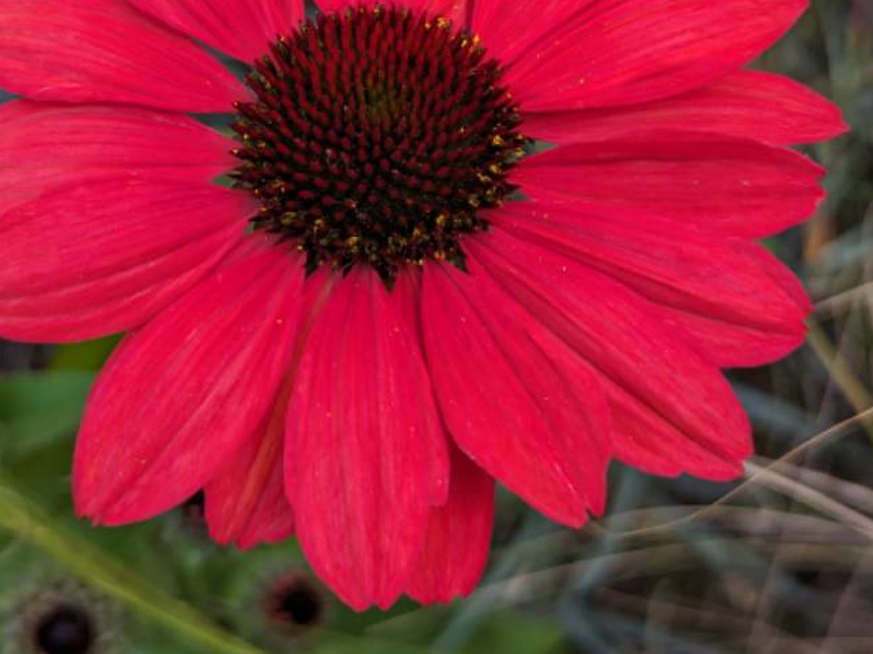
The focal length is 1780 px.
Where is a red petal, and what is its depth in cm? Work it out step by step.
Pixel: (363, 442)
Opposite edges: (363, 608), (366, 268)
Size in the image = sqrt((366 - 363)**2 + (608 - 268)**2) = 340 px
Real size ~ 3.3 cm
Depth = focal length * real size / size in the image = 1780 * 3.3 / 340 = 17.3 cm
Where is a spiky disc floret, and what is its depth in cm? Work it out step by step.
Pixel: (377, 140)
Opposite edges: (235, 151), (516, 127)
Size in the image = sqrt((516 - 235)**2 + (151 - 127)**2) = 282 px
Real size ~ 3.1 cm
Depth = focal length * real size / size in the image = 1780 * 3.1 / 282 = 19.6 cm
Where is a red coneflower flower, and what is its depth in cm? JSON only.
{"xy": [386, 170], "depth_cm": 19.0}
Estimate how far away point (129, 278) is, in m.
0.177
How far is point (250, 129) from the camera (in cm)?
19.5
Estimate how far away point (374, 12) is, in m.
0.199
